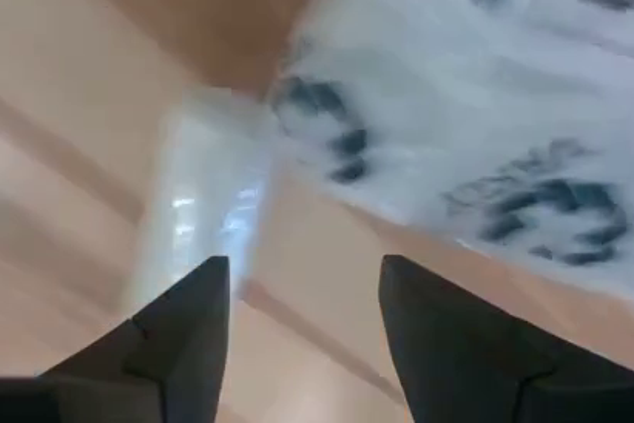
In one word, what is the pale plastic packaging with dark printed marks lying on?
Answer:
Table
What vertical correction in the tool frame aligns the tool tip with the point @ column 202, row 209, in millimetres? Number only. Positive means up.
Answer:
3
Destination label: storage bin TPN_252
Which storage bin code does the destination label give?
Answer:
TPN_252
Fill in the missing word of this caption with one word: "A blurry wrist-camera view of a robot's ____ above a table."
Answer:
Gripper
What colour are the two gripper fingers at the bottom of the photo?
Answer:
Black or dark grey
